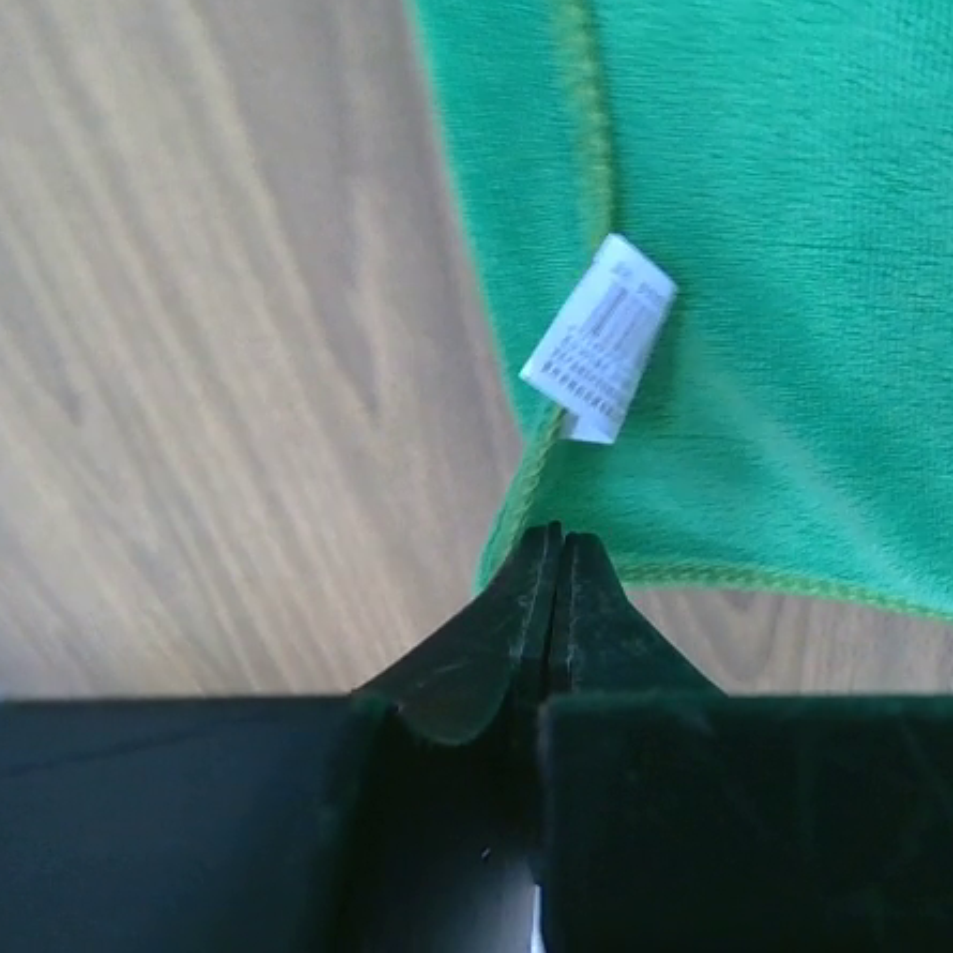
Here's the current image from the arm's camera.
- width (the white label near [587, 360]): 0.017 m
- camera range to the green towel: 0.117 m
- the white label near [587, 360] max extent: 0.027 m
